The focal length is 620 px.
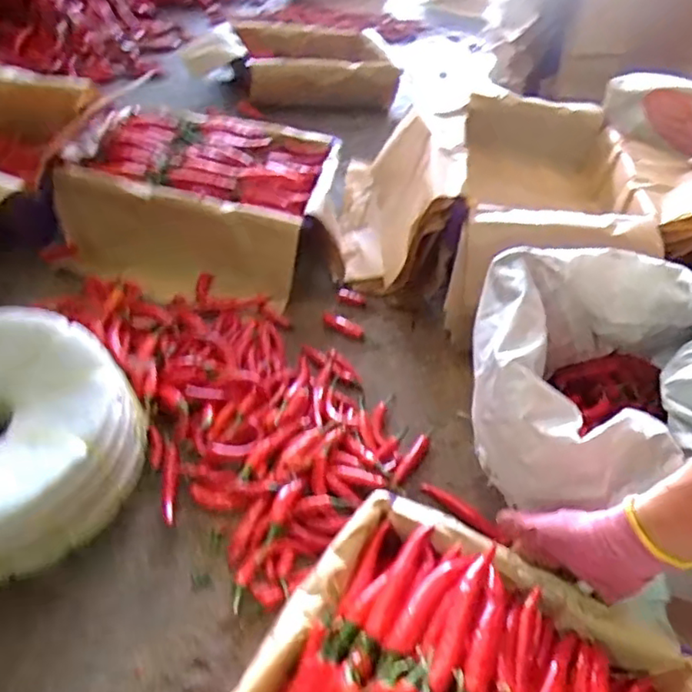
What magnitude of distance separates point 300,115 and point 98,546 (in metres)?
1.463

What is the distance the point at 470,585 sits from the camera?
57.6 cm

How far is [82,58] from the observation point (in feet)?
6.630

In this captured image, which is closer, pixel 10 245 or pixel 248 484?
pixel 248 484

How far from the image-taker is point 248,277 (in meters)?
1.211

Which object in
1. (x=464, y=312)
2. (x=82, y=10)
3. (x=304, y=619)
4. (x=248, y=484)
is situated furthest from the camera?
(x=82, y=10)

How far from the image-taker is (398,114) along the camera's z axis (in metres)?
2.169

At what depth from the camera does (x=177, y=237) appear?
117.1 centimetres

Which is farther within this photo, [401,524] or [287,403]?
[287,403]

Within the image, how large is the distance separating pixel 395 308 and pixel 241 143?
19.93 inches

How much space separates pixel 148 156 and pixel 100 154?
9.3 centimetres

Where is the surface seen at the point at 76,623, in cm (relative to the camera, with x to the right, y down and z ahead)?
(-29.4, 30.2, 67.1)

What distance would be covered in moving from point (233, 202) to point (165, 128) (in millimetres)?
334

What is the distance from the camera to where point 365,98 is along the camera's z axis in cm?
205.8

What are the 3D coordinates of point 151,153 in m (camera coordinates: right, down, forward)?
(-0.413, -0.408, 1.306)

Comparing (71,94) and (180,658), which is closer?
(180,658)

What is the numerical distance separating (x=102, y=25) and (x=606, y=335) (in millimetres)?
2046

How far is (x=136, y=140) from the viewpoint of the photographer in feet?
4.260

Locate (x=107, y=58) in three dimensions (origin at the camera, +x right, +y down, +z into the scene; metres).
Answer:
(-0.811, -0.976, 2.093)

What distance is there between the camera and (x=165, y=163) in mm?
1236

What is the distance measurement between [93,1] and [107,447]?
206.1 cm

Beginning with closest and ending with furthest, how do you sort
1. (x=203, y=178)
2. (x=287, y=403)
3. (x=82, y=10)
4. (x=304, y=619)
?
(x=304, y=619)
(x=287, y=403)
(x=203, y=178)
(x=82, y=10)

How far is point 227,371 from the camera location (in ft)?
2.974
